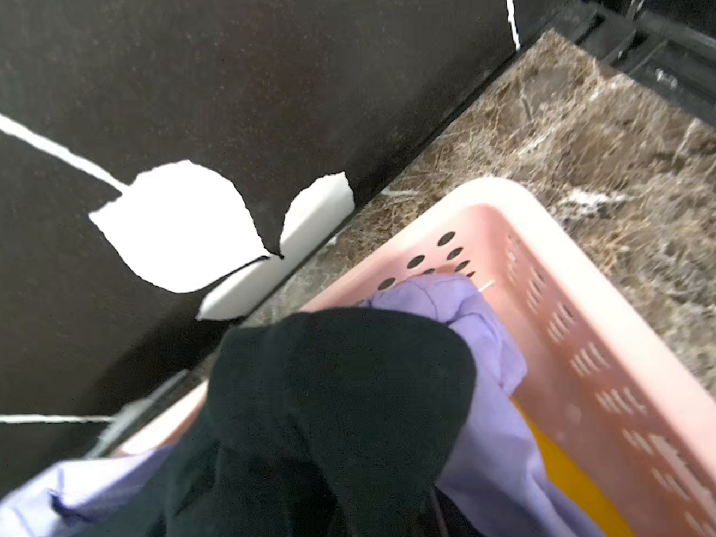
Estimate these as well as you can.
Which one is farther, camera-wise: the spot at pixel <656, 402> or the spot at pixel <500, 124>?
spot at pixel <500, 124>
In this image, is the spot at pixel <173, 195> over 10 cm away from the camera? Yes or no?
yes
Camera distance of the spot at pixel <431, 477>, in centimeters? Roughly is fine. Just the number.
7
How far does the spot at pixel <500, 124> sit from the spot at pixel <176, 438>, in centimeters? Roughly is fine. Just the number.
23
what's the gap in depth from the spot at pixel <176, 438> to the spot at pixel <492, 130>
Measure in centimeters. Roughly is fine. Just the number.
5
